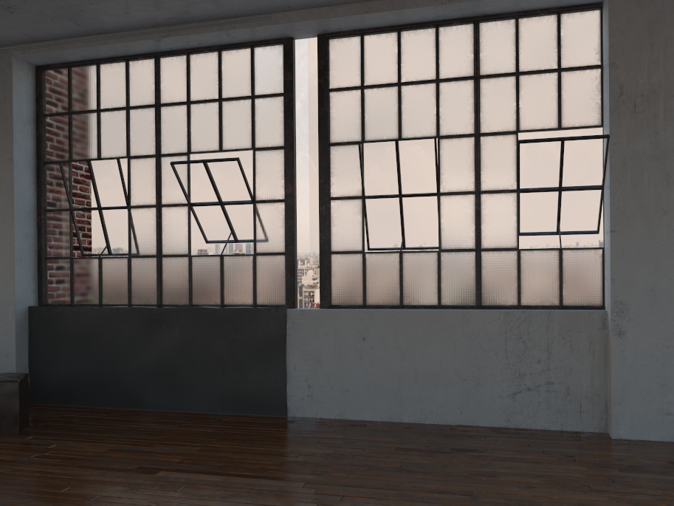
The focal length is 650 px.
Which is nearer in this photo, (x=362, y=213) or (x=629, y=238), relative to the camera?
(x=629, y=238)

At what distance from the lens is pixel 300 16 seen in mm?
5253

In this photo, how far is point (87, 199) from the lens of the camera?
19.9 ft

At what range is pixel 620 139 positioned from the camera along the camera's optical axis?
4.59 meters

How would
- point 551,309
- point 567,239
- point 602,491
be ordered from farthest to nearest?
point 567,239 → point 551,309 → point 602,491

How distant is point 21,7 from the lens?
203 inches

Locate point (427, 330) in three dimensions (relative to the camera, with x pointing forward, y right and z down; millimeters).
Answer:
(5083, 708, 605)

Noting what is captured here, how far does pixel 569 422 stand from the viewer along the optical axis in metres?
4.79

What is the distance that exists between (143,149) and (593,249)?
392 centimetres

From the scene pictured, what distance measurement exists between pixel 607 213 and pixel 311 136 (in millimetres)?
30037

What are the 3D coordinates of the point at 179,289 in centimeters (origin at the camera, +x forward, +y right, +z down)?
(582, -141, 32)

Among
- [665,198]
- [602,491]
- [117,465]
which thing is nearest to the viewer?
[602,491]

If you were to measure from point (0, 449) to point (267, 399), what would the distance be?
6.50 ft

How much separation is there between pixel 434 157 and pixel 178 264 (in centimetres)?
243

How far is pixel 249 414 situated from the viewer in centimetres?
543

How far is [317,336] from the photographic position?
5.32 m

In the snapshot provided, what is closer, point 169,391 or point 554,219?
point 554,219

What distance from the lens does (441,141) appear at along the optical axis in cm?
525

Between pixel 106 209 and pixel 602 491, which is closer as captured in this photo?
pixel 602 491

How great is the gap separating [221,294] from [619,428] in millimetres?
3309

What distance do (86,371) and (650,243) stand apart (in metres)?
4.77

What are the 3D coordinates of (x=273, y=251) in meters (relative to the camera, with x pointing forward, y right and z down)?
(5.59, -0.54, -0.01)

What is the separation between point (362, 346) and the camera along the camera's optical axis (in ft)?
17.1
